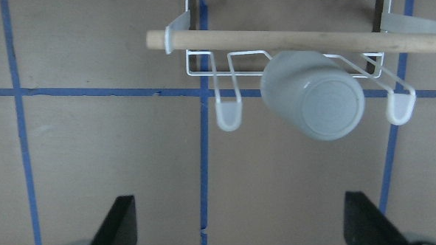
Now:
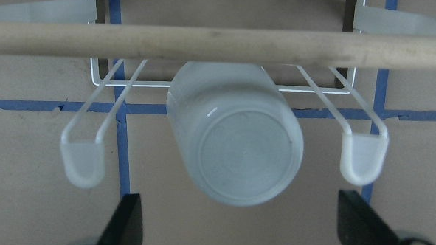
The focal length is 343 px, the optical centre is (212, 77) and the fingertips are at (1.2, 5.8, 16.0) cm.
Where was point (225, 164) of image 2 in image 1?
[317, 113]
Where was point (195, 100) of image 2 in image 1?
[295, 76]
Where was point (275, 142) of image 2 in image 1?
[348, 99]
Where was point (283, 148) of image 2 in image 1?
[353, 103]
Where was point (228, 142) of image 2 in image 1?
[319, 100]
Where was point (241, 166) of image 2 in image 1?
[327, 114]
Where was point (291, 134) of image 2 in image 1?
[358, 94]
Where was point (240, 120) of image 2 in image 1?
[328, 86]
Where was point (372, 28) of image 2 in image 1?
[395, 29]
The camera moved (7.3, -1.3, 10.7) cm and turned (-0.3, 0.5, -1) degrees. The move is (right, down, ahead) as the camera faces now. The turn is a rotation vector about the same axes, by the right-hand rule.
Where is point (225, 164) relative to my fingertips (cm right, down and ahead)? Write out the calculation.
Same point in image 1: (317, 113)
Lens distortion: small
Corrected for the turn = (317, 113) rotated by (0.3, -0.5, 1) degrees = (313, 113)
Disparity in x = 313 - 225 = 88 px
Pixels from centre = 313 - 212 = 101 px
Depth = (focal length * move right - pixels from centre * move ahead) / disparity = (343 * 7.3 - 101 * 10.7) / 88 = (2503.9 - 1080.7) / 88 = 1423.2 / 88 = 16.2 cm
Right of the camera = (x - centre x) * depth / focal length = (225 - 212) * 16.2 / 343 = 0.6 cm
Down from the camera = (y - centre y) * depth / focal length = (164 - 77) * 16.2 / 343 = 4.1 cm
From the fingertips = (right, down, depth) - fingertips = (0.6, 4.1, 16.2) - (1.2, 5.8, 16.0) = (-0.6, -1.7, 0.2) cm
Between the fingers? maybe
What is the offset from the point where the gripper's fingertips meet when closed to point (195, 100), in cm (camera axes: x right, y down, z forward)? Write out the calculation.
Same point in image 1: (295, 76)
Lens distortion: small
Corrected for the turn = (295, 76) rotated by (0.3, -0.5, 1) degrees = (292, 76)
Disparity in x = 292 - 195 = 97 px
Pixels from centre = 292 - 212 = 80 px
Depth = (focal length * move right - pixels from centre * move ahead) / disparity = (343 * 7.3 - 80 * 10.7) / 97 = (2503.9 - 856) / 97 = 1647.9 / 97 = 17.0 cm
Right of the camera = (x - centre x) * depth / focal length = (195 - 212) * 17.0 / 343 = -0.8 cm
Down from the camera = (y - centre y) * depth / focal length = (100 - 77) * 17.0 / 343 = 1.1 cm
From the fingertips = (right, down, depth) - fingertips = (-0.8, 1.1, 17.0) - (1.2, 5.8, 16.0) = (-2.0, -4.7, 1.0) cm
Between the fingers? no
